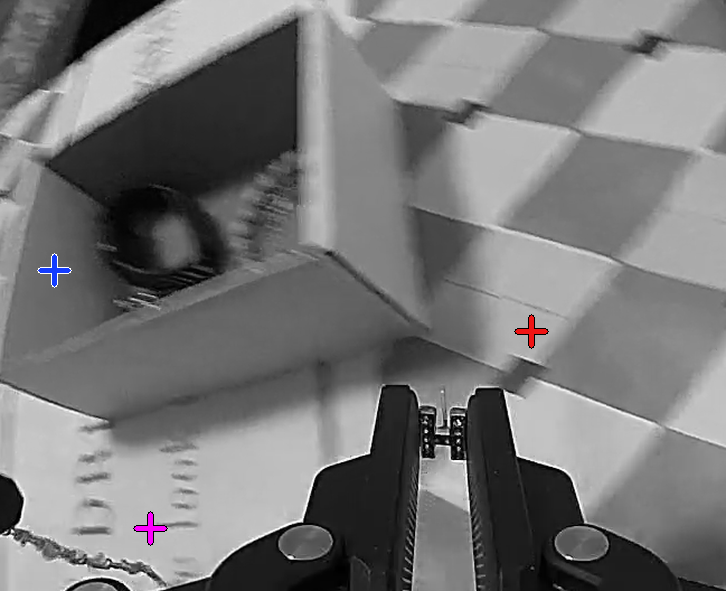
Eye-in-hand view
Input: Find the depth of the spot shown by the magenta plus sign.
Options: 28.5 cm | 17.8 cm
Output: 28.5 cm
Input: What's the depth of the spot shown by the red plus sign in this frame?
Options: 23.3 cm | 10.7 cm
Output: 23.3 cm
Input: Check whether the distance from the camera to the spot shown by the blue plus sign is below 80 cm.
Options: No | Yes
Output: Yes
